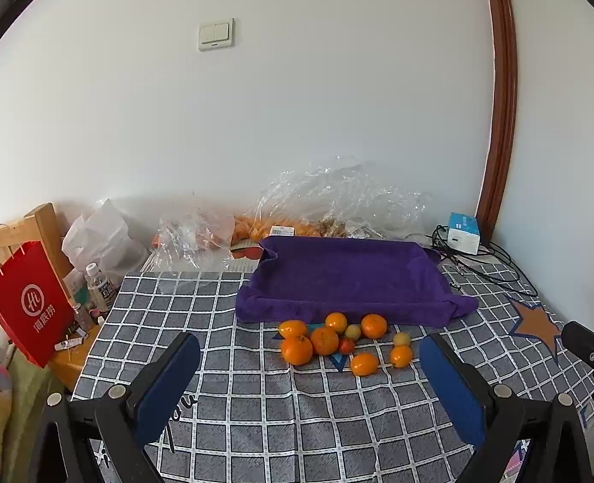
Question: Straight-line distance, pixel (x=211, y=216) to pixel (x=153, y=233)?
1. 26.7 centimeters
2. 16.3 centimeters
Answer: 1

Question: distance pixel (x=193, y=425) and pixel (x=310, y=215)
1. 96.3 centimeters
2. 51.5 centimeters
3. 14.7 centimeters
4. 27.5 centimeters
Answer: 2

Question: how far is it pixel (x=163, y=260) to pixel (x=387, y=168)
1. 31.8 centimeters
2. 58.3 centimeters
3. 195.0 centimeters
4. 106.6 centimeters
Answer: 2

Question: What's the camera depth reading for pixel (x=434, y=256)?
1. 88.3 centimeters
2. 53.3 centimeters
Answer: 2

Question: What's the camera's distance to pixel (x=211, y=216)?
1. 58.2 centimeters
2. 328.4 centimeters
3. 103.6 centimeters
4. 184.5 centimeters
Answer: 1

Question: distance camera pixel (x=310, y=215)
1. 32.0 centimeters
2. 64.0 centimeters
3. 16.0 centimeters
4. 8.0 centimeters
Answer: 2

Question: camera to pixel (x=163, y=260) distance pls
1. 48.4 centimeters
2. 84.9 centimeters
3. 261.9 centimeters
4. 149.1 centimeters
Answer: 1

